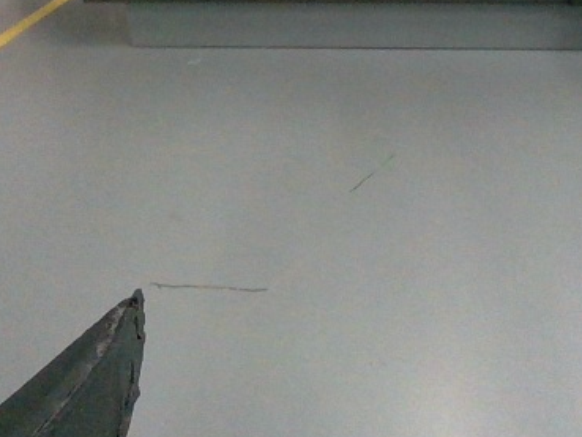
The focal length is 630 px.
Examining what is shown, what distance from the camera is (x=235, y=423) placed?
2.562 ft

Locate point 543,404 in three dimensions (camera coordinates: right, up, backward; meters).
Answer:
(0.310, -0.228, -0.772)

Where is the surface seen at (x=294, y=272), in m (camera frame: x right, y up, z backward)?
(0.007, -0.082, -0.994)

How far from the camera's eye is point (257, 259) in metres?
1.02

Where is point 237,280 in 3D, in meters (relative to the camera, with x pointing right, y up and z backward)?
(-0.080, -0.093, -0.988)

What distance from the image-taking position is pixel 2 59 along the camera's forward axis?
70.61 inches

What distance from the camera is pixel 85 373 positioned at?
0.278ft

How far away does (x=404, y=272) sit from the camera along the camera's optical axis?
0.98m

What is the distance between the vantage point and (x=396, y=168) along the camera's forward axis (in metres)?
1.23

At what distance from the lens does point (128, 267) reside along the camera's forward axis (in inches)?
40.30

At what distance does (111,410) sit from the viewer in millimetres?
92

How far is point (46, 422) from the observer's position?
77 mm
